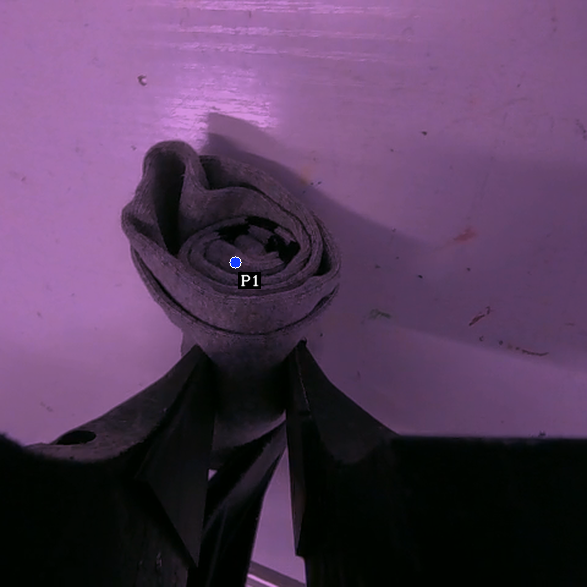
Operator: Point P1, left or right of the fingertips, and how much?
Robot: 0.4 cm left
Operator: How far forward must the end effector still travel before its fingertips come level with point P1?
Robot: 0.9 cm
